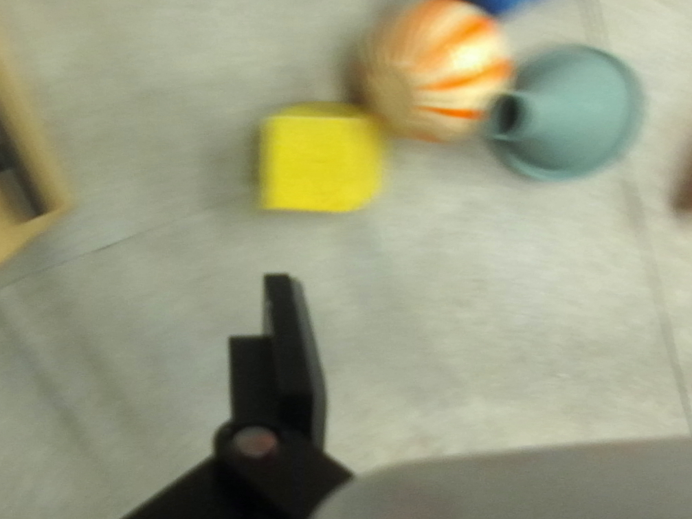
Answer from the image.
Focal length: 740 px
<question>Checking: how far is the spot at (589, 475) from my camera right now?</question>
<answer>83 mm</answer>
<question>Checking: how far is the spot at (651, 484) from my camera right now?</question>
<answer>82 mm</answer>
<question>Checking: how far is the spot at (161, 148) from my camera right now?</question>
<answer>348 mm</answer>
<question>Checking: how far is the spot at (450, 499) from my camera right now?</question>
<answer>78 mm</answer>
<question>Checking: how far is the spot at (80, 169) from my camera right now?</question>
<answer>357 mm</answer>
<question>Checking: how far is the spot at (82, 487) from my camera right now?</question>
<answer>442 mm</answer>
